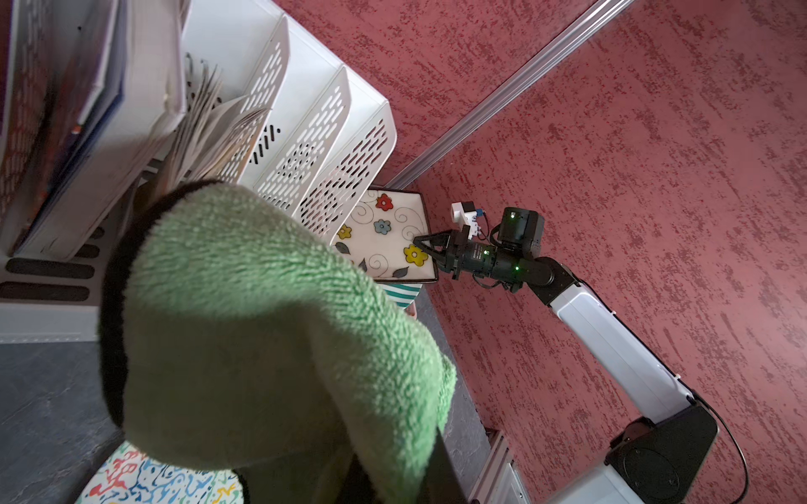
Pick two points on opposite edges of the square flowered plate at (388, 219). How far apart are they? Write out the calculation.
Real size ≈ 19.2 cm
Edge pixels: (384, 189), (384, 282)
Size in the image = 282 − 189 = 93 px
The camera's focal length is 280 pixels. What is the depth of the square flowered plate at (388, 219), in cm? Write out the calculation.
Distance from the camera = focal length × real size ÷ size in the image = 280 × 19.2 ÷ 93 = 57.8 cm
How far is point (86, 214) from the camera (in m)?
0.252
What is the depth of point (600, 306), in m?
0.409
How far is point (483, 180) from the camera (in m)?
0.755
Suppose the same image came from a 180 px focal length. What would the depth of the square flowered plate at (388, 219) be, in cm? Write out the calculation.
Distance from the camera = focal length × real size ÷ size in the image = 180 × 19.2 ÷ 93 = 37.2 cm
